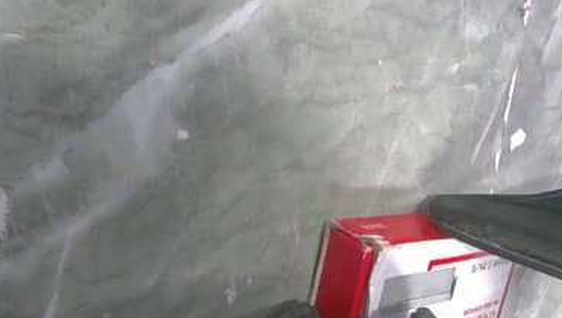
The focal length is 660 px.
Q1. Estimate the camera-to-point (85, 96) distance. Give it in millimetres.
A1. 109 millimeters

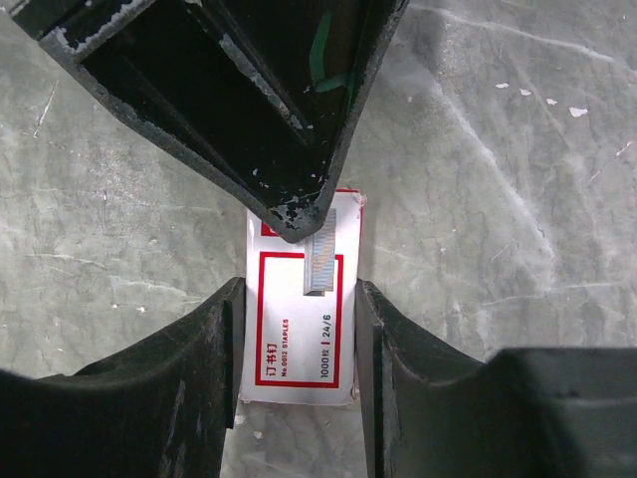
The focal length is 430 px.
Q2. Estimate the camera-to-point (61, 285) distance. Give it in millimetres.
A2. 152 millimeters

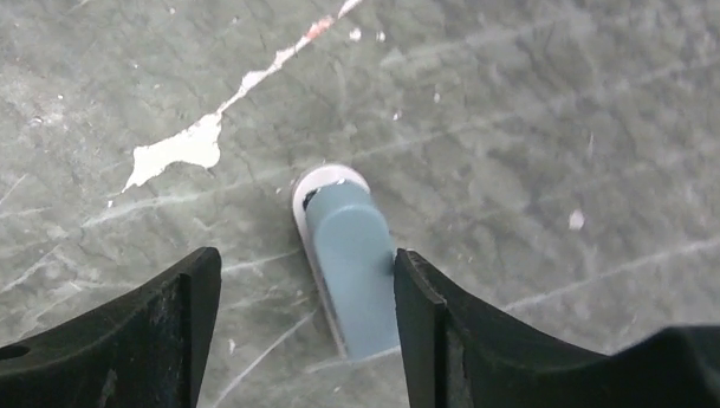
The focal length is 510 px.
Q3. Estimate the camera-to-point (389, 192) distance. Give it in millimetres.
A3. 188 millimeters

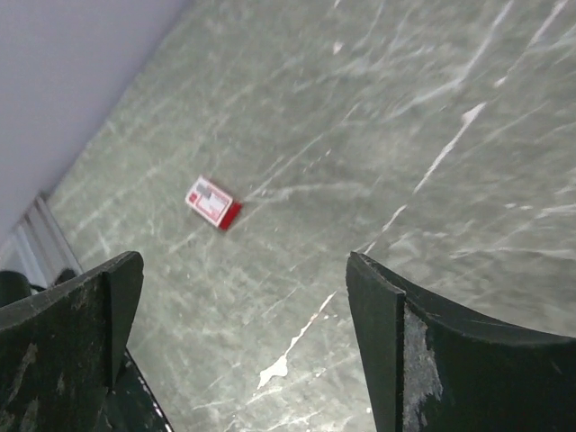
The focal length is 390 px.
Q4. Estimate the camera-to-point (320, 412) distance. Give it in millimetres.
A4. 334 millimeters

